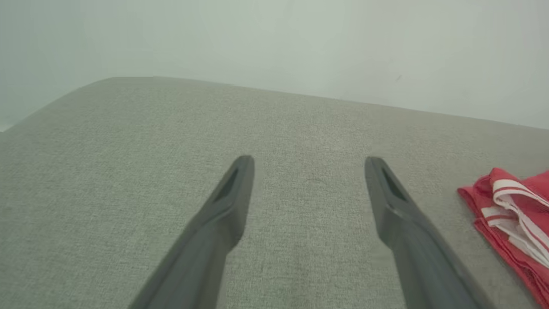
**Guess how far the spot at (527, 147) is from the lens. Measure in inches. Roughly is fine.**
14 in

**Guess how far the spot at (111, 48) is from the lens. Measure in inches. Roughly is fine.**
25 in

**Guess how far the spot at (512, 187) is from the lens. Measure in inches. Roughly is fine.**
8 in

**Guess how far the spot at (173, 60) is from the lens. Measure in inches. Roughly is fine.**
25 in

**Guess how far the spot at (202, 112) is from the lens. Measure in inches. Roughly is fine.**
14 in

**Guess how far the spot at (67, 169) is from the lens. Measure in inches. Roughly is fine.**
11 in

